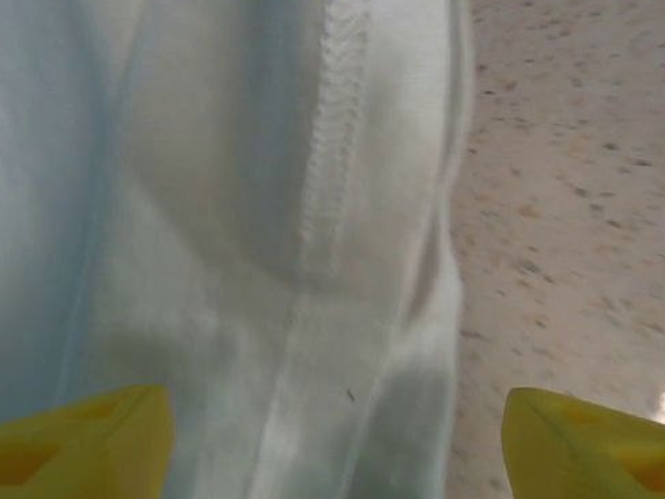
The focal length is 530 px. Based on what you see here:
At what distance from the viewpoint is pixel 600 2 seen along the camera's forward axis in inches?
6.83

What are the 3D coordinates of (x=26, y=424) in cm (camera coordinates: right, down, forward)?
(-4.4, 2.5, 7.6)

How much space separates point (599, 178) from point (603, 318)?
0.139ft

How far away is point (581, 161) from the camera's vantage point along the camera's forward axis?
16.1cm

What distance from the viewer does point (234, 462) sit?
5.69 inches

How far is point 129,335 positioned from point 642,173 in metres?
0.16

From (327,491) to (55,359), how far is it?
0.295ft

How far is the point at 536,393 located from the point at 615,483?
2.4cm

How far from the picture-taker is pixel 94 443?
2.81 inches

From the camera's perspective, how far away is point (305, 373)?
0.15m

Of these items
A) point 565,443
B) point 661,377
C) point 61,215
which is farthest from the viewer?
point 61,215

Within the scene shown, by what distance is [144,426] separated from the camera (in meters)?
0.09

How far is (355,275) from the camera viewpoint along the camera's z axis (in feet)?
0.51

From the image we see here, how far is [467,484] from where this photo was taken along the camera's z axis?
143 mm

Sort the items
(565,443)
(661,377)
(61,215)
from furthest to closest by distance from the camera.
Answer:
(61,215) → (661,377) → (565,443)

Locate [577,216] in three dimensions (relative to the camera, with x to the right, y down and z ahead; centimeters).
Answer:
(7.3, -1.0, 15.7)

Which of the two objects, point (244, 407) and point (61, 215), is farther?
point (61, 215)

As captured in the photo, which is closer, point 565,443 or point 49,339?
point 565,443

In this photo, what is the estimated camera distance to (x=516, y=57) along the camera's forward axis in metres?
0.17

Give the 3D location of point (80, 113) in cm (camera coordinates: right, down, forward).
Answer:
(-8.5, -4.6, 17.5)

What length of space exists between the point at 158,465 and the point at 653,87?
0.570ft

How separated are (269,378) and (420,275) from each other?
0.172 feet

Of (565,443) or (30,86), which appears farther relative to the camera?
(30,86)
